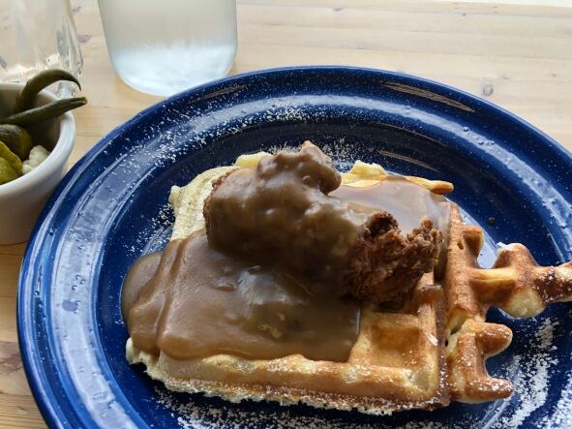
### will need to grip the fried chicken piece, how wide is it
about 45 mm

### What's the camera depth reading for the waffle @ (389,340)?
about 386 mm

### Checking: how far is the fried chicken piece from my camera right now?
about 368 mm

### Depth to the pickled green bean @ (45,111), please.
about 428 mm

